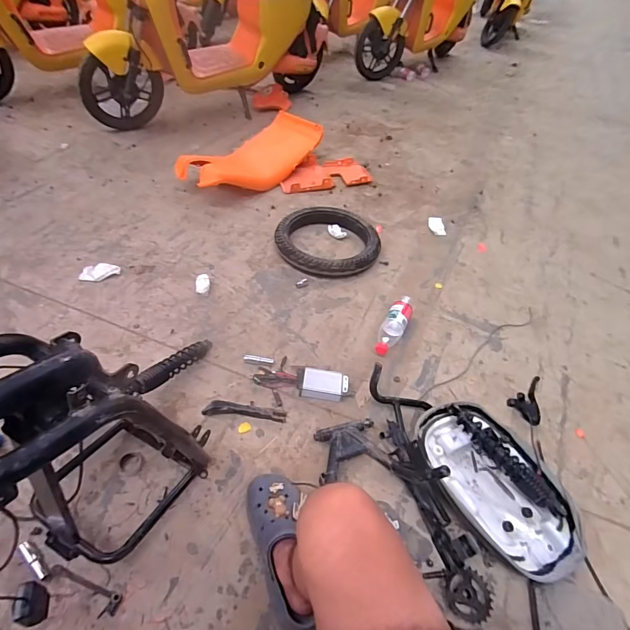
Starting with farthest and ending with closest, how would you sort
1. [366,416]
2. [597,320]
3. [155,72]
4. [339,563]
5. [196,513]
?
[155,72], [597,320], [366,416], [196,513], [339,563]

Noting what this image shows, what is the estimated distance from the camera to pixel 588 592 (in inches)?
29.84

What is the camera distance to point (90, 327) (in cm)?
106.8

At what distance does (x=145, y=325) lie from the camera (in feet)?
3.59

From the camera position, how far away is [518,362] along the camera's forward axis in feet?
3.79

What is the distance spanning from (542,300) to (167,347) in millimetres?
1203

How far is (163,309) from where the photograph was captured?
1.15 m

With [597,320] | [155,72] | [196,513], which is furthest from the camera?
[155,72]

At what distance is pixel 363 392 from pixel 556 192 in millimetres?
1449

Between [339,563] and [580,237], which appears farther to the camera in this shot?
[580,237]

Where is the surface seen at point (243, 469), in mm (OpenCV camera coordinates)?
(-157, 336, 848)

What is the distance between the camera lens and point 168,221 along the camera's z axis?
1.44 m

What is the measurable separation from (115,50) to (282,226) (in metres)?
1.18

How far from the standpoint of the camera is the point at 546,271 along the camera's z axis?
1.46 meters

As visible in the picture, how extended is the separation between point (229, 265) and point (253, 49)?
138.3 centimetres

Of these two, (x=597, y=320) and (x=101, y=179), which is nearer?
(x=597, y=320)

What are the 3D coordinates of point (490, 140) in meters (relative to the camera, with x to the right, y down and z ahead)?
(0.925, -0.929, 2.120)

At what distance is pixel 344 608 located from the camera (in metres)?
0.34

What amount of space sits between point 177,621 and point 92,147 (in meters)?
1.89

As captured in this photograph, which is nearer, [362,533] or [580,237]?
[362,533]

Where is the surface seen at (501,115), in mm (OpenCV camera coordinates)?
(1090, -1173, 2350)

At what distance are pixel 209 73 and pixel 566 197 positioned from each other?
177.6 cm

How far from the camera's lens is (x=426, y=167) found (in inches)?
75.77
